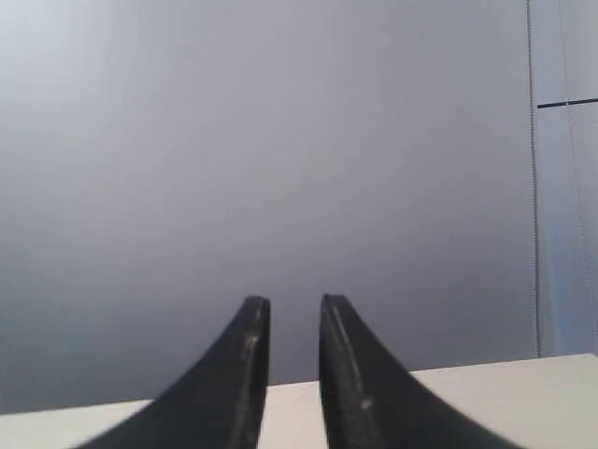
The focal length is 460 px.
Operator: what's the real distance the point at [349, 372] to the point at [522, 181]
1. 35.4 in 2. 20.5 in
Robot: 1
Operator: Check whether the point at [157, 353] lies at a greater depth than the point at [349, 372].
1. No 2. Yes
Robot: 2
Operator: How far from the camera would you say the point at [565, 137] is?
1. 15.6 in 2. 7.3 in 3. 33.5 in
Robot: 3
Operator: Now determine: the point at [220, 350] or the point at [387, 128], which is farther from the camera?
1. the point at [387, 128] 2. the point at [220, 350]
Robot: 1
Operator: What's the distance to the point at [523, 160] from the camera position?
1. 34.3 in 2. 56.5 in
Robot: 1
